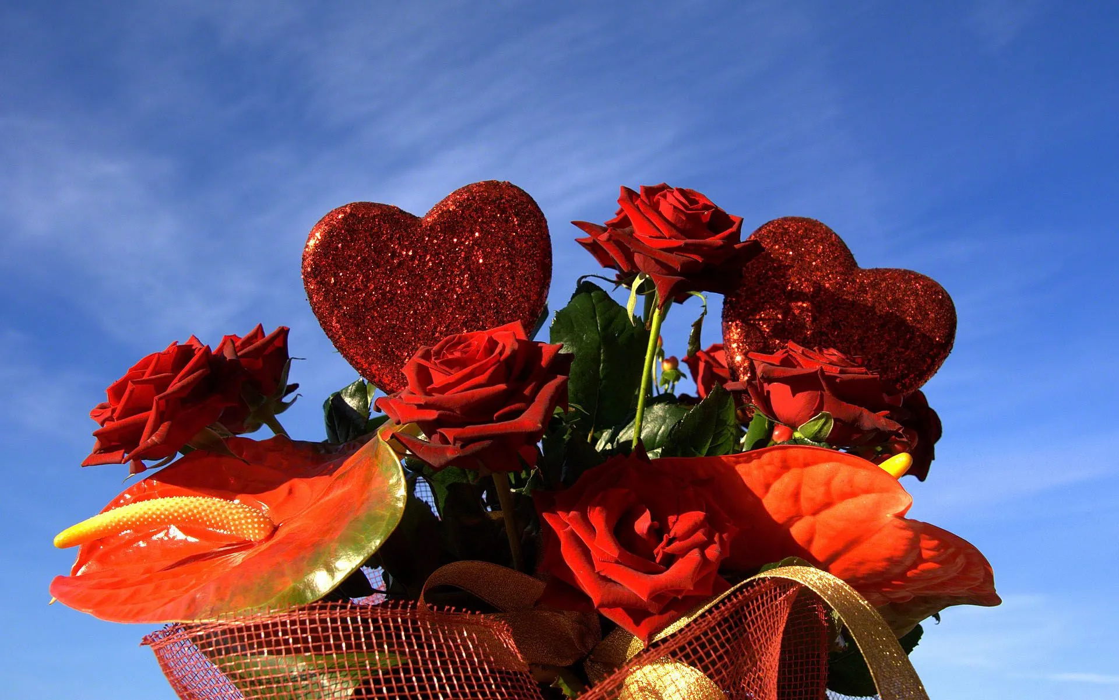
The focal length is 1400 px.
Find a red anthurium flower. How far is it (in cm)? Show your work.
Location: (757, 535)
Opposite edges: (549, 529), (982, 556)
Span in pixels = √((982 - 549)² + (556 - 529)²) = 434 px
Physical span ≈ 16.4 cm
Distance = focal length × physical span / span in pixels = 1400 × 16.4 / 434 = 52.9 cm
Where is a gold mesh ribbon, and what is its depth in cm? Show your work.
Location: (699, 686)
Opposite edges: (586, 663), (891, 633)
Span in pixels = √((891 - 586)² + (663 - 633)²) = 306 px
Physical span ≈ 10.8 cm
Distance = focal length × physical span / span in pixels = 1400 × 10.8 / 306 = 49.4 cm
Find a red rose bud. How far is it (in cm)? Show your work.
Location: (636, 541)
Opposite edges: (544, 550), (736, 533)
Span in pixels = √((736 - 544)² + (550 - 533)²) = 193 px
Physical span ≈ 7.0 cm
Distance = focal length × physical span / span in pixels = 1400 × 7.0 / 193 = 50.8 cm
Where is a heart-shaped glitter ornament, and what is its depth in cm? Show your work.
Location: (426, 274)
Opposite edges: (312, 308), (549, 238)
Span in pixels = √((549 - 312)² + (308 - 238)²) = 247 px
Physical span ≈ 10.9 cm
Distance = focal length × physical span / span in pixels = 1400 × 10.9 / 247 = 61.8 cm
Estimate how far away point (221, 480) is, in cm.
59.1
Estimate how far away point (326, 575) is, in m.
0.480
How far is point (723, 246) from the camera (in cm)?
58.5
